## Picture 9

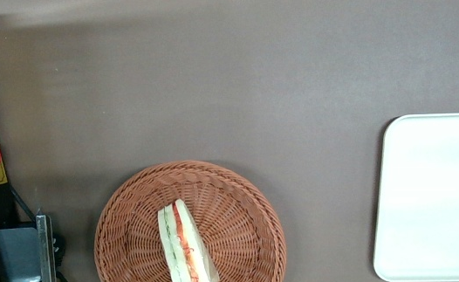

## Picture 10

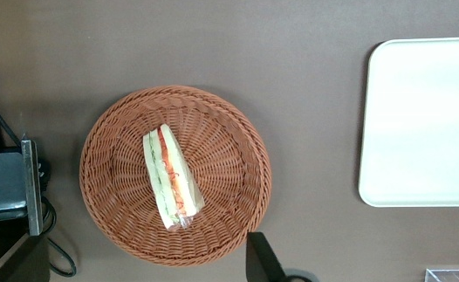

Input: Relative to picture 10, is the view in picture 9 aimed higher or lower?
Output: higher
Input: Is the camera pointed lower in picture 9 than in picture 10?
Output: no
